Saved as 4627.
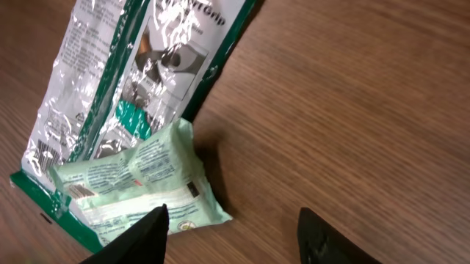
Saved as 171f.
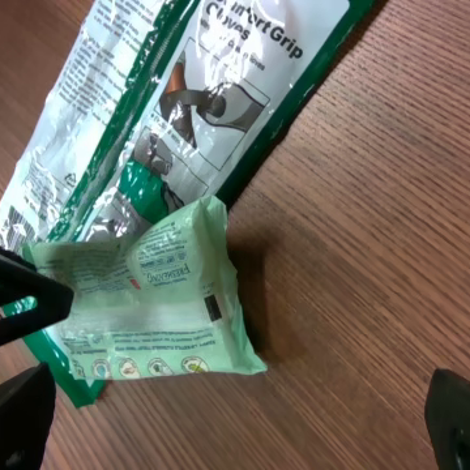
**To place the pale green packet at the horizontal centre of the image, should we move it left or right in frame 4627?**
right

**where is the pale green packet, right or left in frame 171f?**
left

